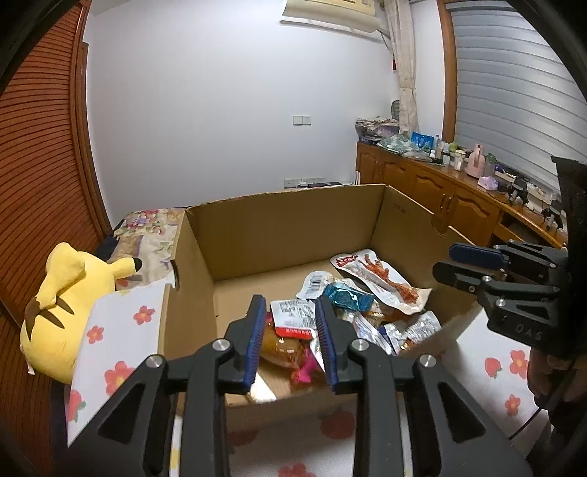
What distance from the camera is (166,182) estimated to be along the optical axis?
1715mm

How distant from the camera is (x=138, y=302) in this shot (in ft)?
0.922

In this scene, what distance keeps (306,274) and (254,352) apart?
0.873 ft

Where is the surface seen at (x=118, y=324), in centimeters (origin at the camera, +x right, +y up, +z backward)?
(-25.2, -11.8, -24.0)

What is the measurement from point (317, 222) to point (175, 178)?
6.039 feet

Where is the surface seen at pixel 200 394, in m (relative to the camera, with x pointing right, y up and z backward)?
(-0.027, -0.044, -0.051)

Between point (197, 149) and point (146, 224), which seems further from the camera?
point (197, 149)

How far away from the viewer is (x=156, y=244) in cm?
88.4

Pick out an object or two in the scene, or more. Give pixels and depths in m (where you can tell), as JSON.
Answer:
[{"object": "wooden cabinet", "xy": [440, 198], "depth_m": 1.230}, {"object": "open cardboard box", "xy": [286, 235], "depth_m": 0.323}, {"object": "shiny blue packet", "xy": [347, 297], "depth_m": 0.261}, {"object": "yellow plush toy", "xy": [62, 305]}]

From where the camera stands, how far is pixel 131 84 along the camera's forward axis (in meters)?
1.132

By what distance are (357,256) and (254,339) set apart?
0.304m

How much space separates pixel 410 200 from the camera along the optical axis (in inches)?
11.24

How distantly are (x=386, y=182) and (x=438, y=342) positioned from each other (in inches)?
73.73

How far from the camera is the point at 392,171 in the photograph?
1.658m

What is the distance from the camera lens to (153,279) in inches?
27.29

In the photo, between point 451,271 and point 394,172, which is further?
point 394,172

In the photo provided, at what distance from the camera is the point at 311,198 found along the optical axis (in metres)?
0.305

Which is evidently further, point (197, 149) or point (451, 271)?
point (197, 149)
